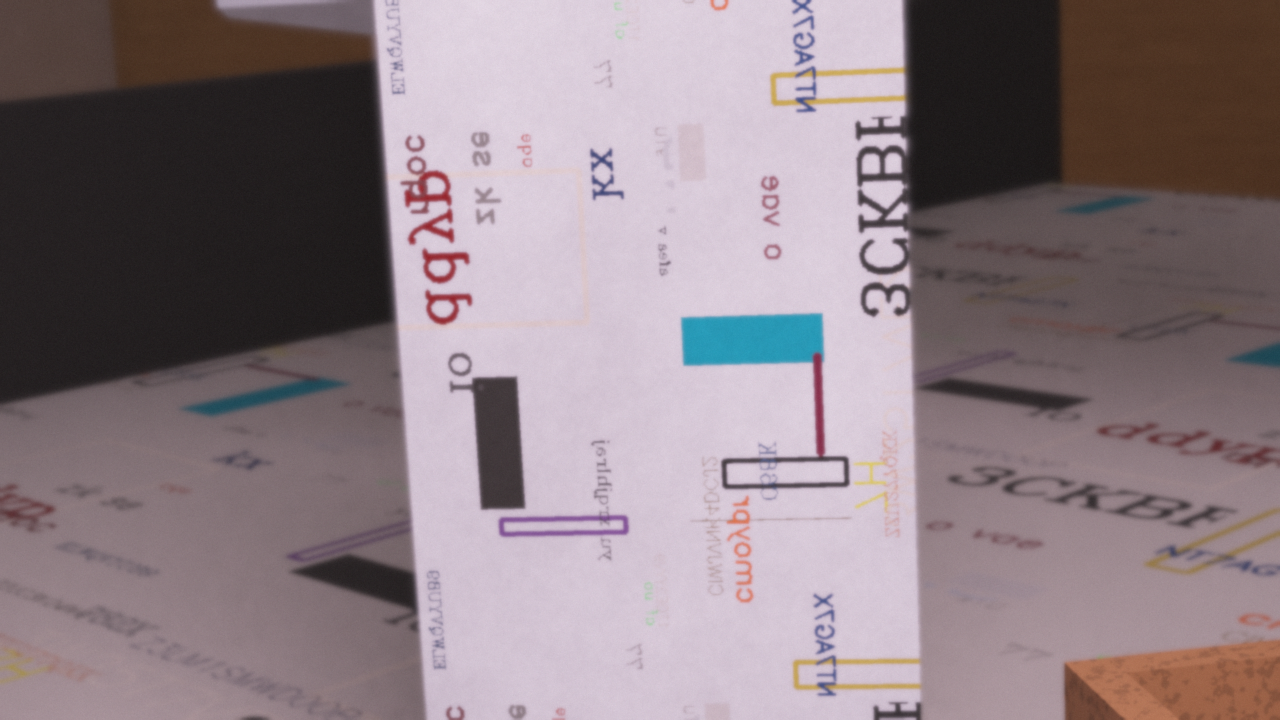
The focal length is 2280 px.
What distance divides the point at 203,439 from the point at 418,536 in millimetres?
437

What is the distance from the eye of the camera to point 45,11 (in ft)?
14.214

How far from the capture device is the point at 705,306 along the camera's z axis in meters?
0.321

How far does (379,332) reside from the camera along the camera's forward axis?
0.924 m

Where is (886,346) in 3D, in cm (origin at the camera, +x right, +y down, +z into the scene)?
(3.4, -0.2, 32.0)

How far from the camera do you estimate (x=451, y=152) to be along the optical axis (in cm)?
32.1

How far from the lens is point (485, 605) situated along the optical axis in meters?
0.334

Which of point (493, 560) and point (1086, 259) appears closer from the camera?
point (493, 560)

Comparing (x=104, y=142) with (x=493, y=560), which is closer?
(x=493, y=560)

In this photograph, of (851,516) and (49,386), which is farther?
(49,386)

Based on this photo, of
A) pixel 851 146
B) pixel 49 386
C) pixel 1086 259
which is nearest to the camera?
pixel 851 146

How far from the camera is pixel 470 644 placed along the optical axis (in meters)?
0.336

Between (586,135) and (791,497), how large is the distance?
59 millimetres

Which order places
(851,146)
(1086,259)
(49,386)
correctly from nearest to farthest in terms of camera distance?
1. (851,146)
2. (49,386)
3. (1086,259)

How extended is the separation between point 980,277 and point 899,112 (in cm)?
67.5

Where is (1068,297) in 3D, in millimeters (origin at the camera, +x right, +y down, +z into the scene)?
(173, -25, 924)

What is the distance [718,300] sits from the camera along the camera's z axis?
1.053 ft

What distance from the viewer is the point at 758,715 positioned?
0.333 meters

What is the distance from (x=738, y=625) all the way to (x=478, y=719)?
42 millimetres

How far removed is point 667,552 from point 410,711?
0.590 ft

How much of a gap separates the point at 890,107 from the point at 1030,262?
2.329 ft

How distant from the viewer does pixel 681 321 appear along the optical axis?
0.322m

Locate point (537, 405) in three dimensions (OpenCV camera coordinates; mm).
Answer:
(-15, 7, 327)
